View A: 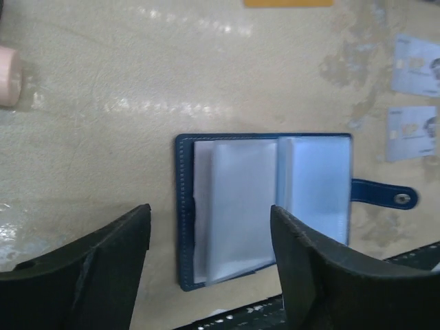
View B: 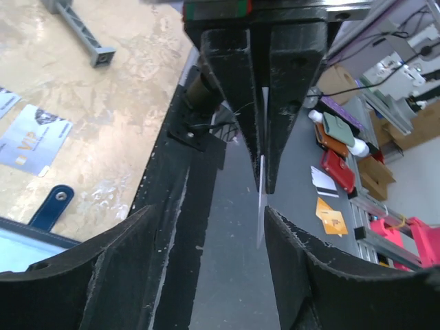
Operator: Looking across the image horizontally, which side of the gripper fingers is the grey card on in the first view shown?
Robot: Right.
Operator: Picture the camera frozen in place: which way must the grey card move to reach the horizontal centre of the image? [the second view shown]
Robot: Right.
